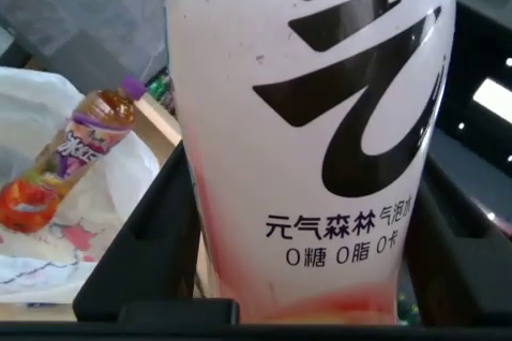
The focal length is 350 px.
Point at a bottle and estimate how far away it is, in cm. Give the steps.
Pixel: (100, 122)
Opposite edges: (6, 225), (138, 81)
Apparent span = sqrt((138 - 6)^2 + (225 - 81)^2) = 195 px
Physical span: about 22.3 cm
Distance = focal length * physical span / apparent span = 350 * 22.3 / 195 = 40.0 cm
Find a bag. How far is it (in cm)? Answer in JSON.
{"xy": [0, 106], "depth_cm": 42.7}
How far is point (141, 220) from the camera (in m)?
0.085
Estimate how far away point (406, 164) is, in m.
0.077
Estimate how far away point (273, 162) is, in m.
0.070
